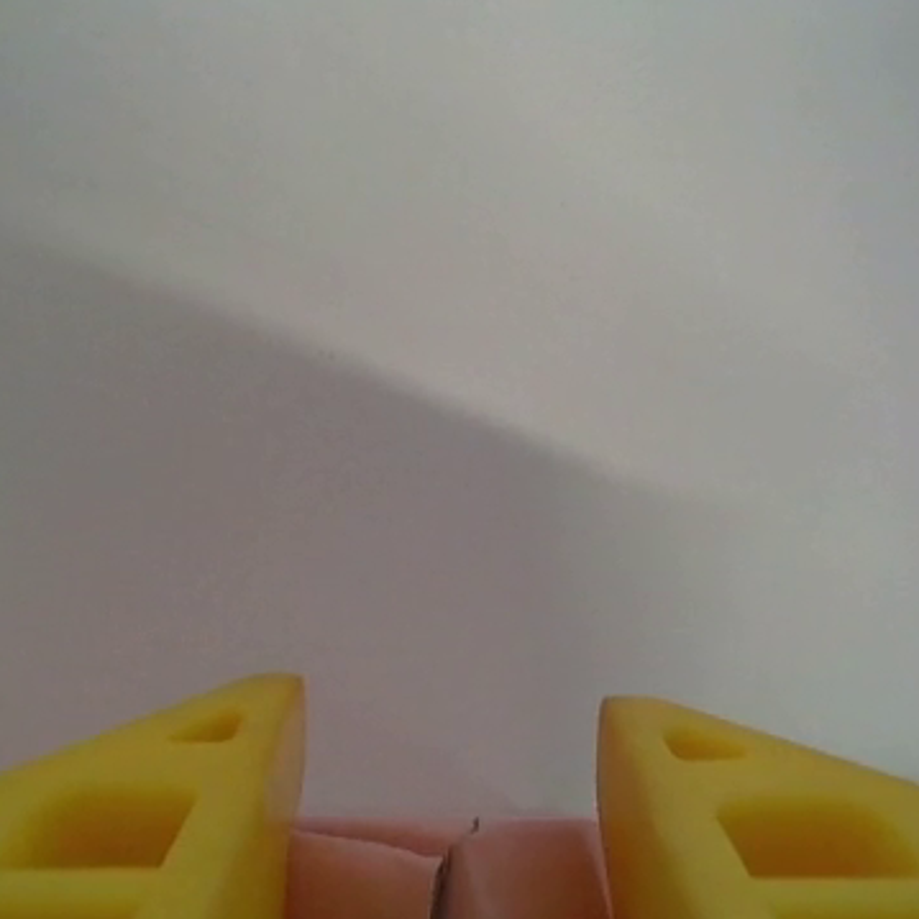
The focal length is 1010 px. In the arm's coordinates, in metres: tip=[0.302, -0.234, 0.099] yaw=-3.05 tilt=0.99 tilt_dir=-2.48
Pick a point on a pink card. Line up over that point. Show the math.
Pink card: at (444, 910)
Spot straight below the gripper: (2, 602)
Gap right in the picture ≈ -0.013 m (as if seen from straight overhead; perspective puts the point's pixel right of the landing spot)
Gap up in the picture ≈ -0.009 m
Picture right, in the arm's axes = (cos(yaw), sin(yaw)) = (cos(-3.05), sin(-3.05)) = (-0.996, -0.091)
Picture up, in the arm's axes = (-sin(yaw), cos(yaw)) = (0.091, -0.996)
Move = gap right × picture right + gap up × picture up = -0.013 × (-0.996, -0.091) + (-0.009) × (0.091, -0.996) = (0.012, 0.010) m
Target = tip + move = (0.302, -0.234) + (0.012, 0.010) = (0.314, -0.224) m
Length of the move = √(0.012² + 0.010²) = 0.016 m
Lined up to begin with (within 0.02 m)? 0.016 < 0.02, so yes
